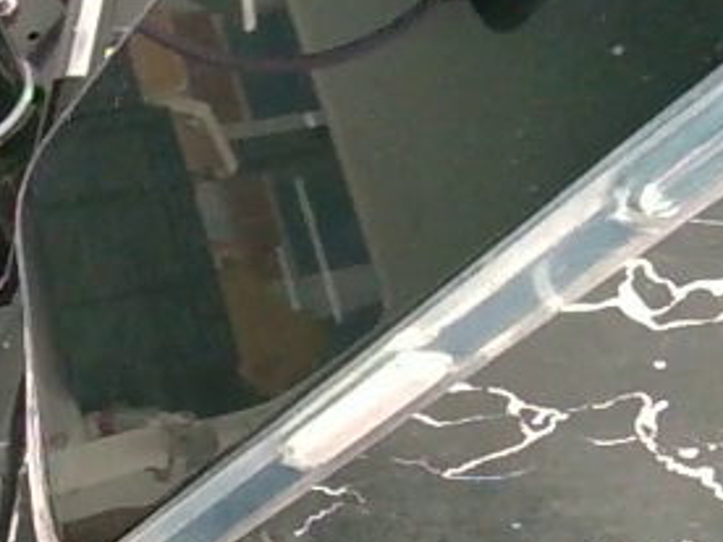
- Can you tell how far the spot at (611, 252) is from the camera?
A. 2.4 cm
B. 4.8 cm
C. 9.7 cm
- C
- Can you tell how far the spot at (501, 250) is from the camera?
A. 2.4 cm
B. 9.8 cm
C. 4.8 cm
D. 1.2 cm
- B
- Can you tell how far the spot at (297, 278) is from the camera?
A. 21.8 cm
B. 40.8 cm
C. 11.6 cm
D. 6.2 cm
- C
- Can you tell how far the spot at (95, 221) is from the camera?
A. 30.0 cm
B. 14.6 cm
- B
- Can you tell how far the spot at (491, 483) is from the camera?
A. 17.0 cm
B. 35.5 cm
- B
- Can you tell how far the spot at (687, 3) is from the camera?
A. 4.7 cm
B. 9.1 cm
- B
